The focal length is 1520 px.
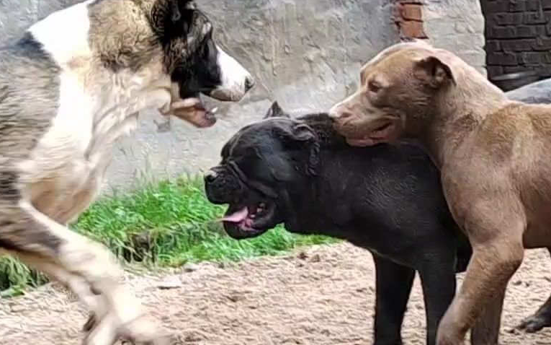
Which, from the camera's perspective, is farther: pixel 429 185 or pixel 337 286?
pixel 337 286

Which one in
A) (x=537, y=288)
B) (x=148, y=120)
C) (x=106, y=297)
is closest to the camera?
(x=106, y=297)

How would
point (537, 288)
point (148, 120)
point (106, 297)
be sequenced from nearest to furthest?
1. point (106, 297)
2. point (537, 288)
3. point (148, 120)

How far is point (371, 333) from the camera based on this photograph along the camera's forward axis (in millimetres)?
6438

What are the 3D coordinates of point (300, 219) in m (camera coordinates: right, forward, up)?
(0.09, 5.58, -0.17)

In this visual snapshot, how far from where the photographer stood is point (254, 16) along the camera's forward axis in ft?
31.0

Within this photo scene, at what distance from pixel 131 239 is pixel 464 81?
134 inches

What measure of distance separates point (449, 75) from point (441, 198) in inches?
18.4

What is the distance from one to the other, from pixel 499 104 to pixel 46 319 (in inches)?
117

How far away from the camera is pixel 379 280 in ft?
18.5

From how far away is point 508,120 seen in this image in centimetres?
529

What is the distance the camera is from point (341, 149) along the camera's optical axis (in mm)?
5556

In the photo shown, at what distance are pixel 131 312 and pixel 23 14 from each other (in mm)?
4289

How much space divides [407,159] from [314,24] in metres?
4.14

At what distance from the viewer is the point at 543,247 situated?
17.5 ft

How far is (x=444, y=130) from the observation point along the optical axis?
533cm

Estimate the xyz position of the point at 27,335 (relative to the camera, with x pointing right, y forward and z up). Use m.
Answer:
(-1.15, 7.12, -0.75)

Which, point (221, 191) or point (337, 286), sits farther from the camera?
point (337, 286)

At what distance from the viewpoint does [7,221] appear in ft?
16.4

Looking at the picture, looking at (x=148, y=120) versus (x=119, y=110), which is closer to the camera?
(x=119, y=110)

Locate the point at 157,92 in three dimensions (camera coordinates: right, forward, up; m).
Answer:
(-0.43, 5.60, 0.29)

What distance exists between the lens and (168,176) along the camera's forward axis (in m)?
9.34

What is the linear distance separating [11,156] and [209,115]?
0.95 m
